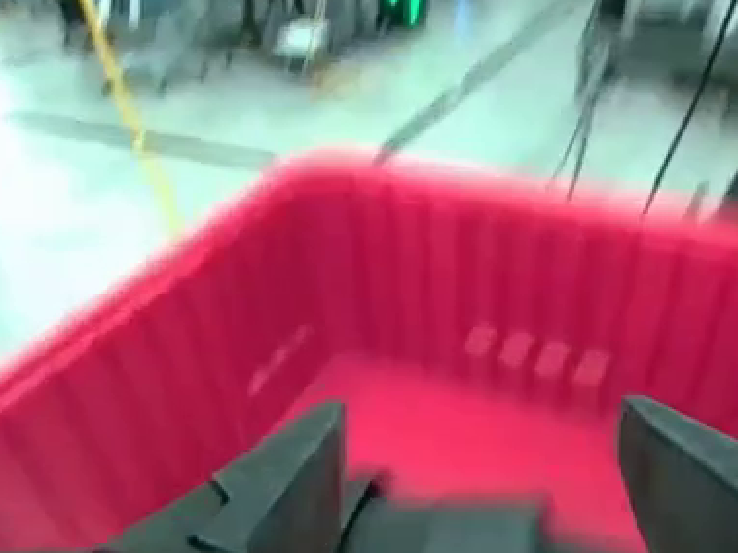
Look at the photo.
So how far away from us is the spot at (148, 296) in this picture? About 39.1 centimeters.
Let me know how far beyond the spot at (283, 454) the spot at (133, 509) sits along the viewing direction. by 31.4 centimeters
Are the camera and the spot at (530, 320) separated by more than 100 centimeters? Return a boolean. false
Tell me the distance from the viewpoint to the spot at (203, 489). The camera is 7.1 centimeters from the spot at (203, 489).
